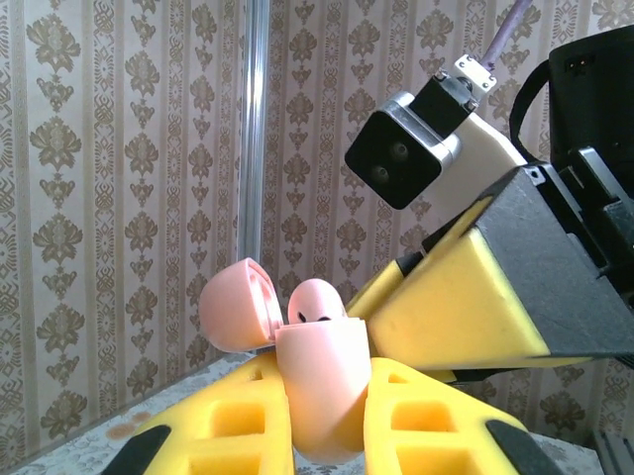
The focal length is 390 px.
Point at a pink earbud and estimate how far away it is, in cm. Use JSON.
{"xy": [315, 301], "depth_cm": 8.4}
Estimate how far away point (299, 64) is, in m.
0.85
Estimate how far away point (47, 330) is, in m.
0.55
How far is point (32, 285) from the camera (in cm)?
52.9
